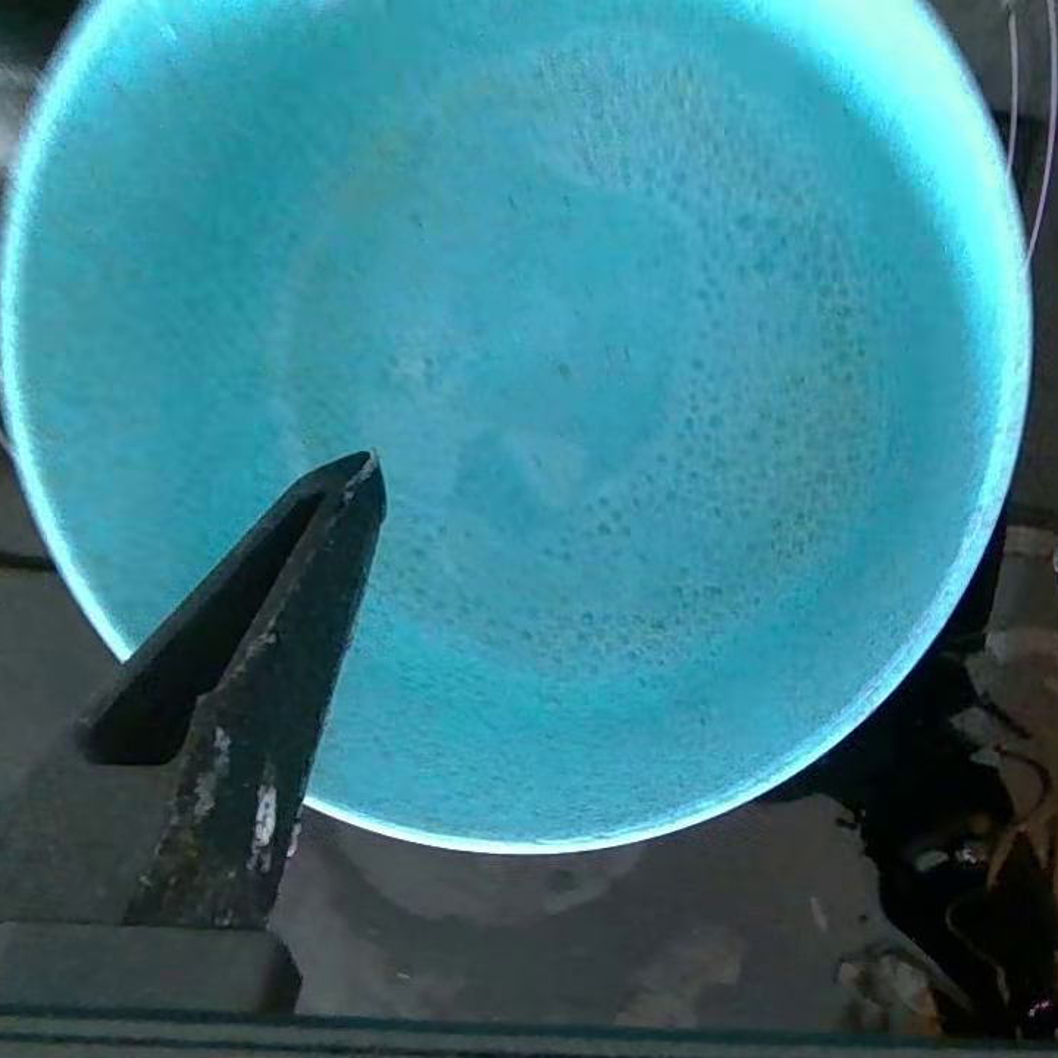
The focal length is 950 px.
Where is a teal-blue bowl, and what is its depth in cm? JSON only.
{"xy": [512, 396], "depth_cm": 15.0}
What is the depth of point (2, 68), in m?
0.156
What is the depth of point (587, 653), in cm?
15.0
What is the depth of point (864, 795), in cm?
16.3
